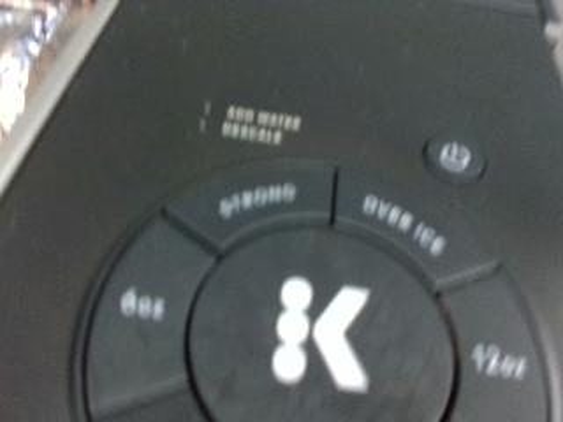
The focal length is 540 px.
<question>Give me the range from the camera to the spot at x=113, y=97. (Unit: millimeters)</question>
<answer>About 107 mm</answer>
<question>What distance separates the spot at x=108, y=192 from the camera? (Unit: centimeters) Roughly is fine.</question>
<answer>About 9 cm</answer>
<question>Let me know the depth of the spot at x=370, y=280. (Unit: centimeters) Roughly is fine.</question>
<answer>About 9 cm</answer>
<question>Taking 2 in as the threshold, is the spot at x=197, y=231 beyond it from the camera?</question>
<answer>Yes</answer>
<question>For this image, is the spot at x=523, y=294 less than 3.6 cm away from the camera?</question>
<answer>No</answer>
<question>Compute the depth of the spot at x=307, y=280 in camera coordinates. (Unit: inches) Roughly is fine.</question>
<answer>About 3 in</answer>
